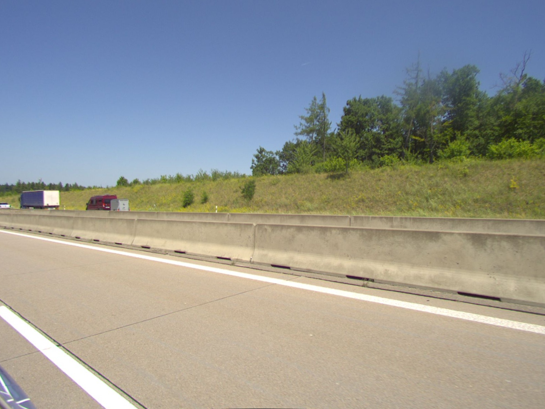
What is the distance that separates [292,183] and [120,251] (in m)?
34.7

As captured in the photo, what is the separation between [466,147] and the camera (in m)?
36.1

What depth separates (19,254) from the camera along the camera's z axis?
10859 mm

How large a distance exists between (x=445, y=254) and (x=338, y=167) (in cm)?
3970

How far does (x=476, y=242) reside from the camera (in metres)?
5.58

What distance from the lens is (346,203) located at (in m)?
35.0

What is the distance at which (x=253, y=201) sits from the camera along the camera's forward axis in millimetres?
44567

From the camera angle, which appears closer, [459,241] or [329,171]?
[459,241]

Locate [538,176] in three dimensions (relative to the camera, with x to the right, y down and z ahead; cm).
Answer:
(2136, -217, 2783)

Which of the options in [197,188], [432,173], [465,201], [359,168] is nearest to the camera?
[465,201]

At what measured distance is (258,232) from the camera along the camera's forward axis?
867 cm

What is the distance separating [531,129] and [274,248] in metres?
54.7

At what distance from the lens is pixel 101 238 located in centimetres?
1411

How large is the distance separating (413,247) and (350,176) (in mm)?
34559

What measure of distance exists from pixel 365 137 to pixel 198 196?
31.9 m

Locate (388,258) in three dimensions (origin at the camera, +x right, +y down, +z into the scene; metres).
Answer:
(2.18, 0.99, 6.44)

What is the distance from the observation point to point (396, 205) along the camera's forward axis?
1249 inches

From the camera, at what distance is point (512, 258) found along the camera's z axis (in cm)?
524

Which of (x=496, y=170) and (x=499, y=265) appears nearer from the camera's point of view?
(x=499, y=265)

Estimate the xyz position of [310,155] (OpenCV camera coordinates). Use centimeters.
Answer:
(543, -684, 4890)

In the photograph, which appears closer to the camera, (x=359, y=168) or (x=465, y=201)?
(x=465, y=201)

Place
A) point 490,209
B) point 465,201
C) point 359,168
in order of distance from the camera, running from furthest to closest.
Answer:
point 359,168 → point 465,201 → point 490,209

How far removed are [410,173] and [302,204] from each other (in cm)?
1172
